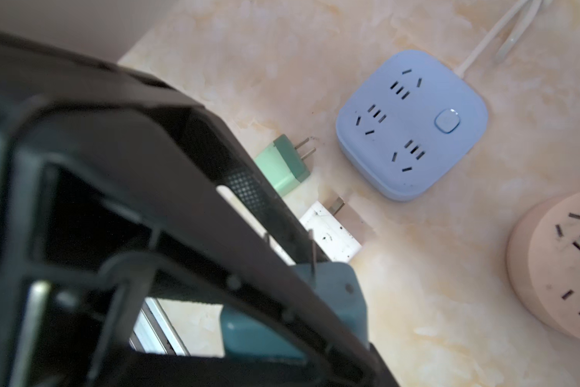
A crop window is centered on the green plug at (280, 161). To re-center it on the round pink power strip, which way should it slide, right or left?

right

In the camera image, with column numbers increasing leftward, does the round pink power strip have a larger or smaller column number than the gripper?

smaller

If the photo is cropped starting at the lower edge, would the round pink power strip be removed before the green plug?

yes

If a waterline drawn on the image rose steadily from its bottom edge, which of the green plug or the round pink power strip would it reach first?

the round pink power strip

